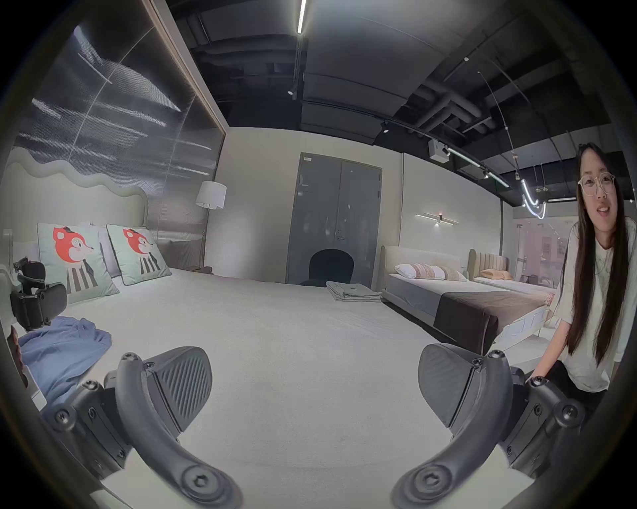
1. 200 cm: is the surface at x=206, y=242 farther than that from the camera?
Yes.
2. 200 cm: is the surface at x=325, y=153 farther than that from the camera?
Yes.
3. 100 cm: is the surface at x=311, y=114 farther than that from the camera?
Yes.
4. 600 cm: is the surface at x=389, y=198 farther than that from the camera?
No.
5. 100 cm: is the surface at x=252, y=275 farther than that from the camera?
Yes.
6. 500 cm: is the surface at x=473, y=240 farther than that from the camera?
No.
